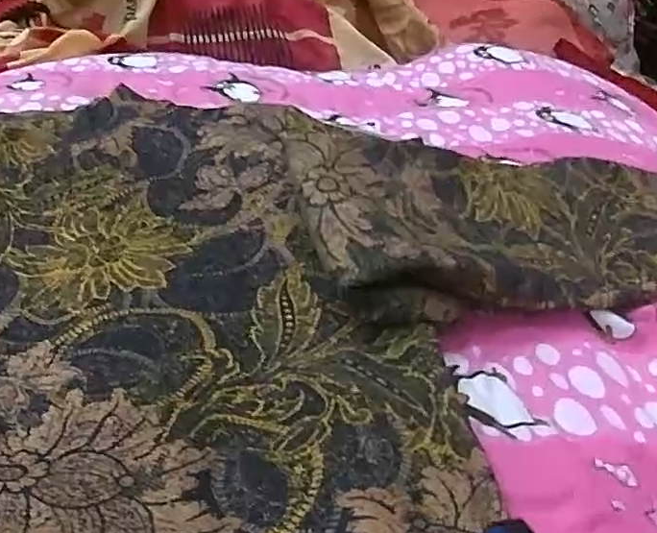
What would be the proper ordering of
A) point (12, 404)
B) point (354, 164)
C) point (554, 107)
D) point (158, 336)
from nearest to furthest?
1. point (12, 404)
2. point (158, 336)
3. point (354, 164)
4. point (554, 107)

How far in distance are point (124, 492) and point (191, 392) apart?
59mm

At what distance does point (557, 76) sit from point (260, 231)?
1.301 ft

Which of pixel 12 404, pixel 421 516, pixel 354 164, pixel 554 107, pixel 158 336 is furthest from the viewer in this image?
pixel 554 107

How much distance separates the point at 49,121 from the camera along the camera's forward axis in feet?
1.241

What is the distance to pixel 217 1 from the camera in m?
0.787

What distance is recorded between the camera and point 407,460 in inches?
8.66

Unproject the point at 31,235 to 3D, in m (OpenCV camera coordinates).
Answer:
(-0.176, -0.023, 0.321)

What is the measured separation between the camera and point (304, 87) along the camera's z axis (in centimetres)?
52.4

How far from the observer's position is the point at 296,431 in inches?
9.19

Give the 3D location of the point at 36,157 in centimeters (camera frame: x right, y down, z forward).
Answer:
(-19.1, -7.9, 35.4)

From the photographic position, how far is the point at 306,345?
27.5cm

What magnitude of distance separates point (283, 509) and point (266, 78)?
0.429 metres

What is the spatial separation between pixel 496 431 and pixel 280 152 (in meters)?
0.215

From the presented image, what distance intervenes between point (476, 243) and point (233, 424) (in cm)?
17.8

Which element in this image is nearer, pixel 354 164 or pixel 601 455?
pixel 601 455

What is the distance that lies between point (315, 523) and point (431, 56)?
20.79 inches

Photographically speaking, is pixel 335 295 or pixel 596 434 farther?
pixel 335 295

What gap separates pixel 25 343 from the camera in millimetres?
266

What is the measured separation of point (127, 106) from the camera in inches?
15.93

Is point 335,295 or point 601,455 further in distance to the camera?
point 335,295

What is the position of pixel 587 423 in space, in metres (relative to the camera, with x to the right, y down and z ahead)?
(0.128, 0.070, 0.258)

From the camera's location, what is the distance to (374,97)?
0.524 meters
